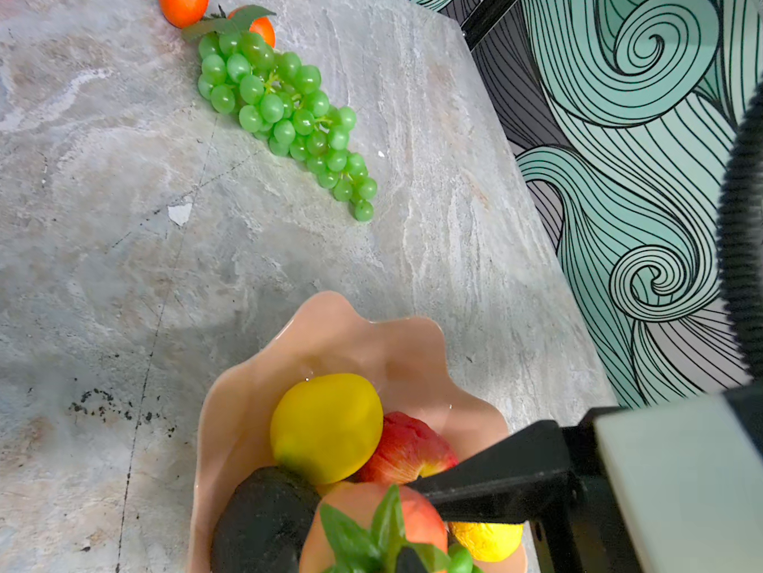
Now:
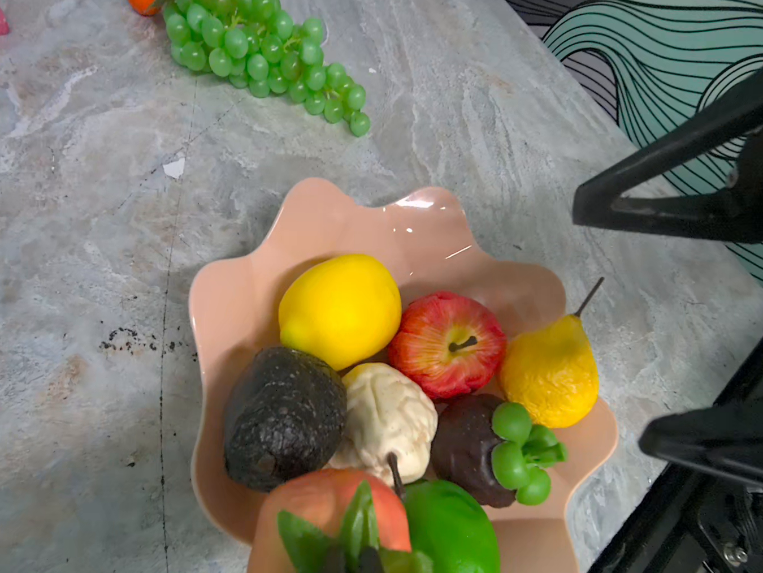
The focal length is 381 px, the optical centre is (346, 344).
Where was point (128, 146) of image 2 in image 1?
[133, 175]
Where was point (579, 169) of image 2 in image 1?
[525, 295]
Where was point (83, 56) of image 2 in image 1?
[98, 53]
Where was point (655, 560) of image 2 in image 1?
out of view
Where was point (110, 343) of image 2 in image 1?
[82, 405]
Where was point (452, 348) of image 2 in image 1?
[419, 480]
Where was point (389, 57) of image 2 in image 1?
[397, 145]
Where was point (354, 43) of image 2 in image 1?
[370, 121]
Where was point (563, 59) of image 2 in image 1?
[527, 183]
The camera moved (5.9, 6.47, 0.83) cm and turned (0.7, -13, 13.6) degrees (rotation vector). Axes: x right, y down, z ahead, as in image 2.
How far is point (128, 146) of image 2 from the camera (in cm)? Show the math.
Same point in image 1: (133, 175)
Lens distortion: small, but non-square pixels can throw off triangulation
Estimated depth ~ 29.2 cm
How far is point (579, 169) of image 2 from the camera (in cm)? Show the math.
Same point in image 1: (525, 295)
Lens distortion: small, but non-square pixels can throw off triangulation
Estimated depth ~ 44.7 cm
